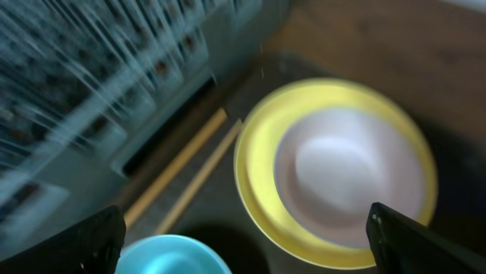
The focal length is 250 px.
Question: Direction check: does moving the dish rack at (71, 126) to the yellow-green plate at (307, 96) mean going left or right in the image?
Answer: right

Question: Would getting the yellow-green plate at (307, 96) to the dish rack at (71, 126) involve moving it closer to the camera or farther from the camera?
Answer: closer

